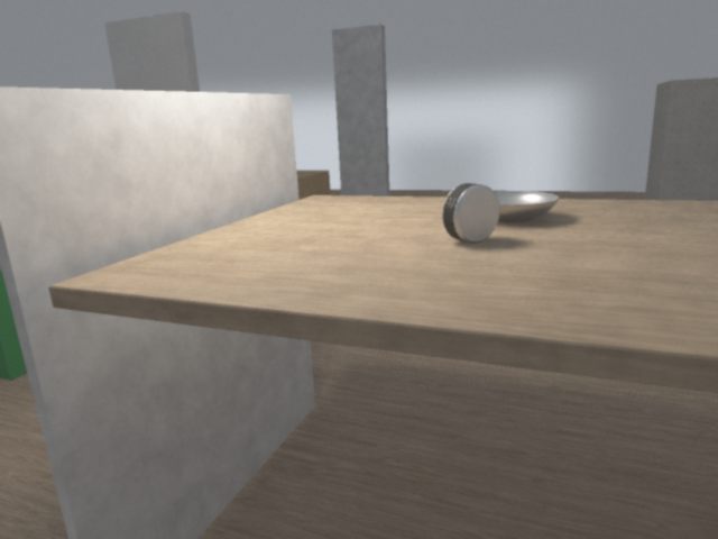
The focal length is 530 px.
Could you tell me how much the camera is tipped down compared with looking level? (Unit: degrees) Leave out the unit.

16

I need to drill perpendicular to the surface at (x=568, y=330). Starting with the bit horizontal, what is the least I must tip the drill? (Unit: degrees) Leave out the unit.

90

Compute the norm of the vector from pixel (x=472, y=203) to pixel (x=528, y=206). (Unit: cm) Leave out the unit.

14.6

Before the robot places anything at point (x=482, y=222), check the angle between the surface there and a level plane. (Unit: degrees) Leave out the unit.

90

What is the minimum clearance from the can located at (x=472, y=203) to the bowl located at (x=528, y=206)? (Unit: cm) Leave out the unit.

5.9

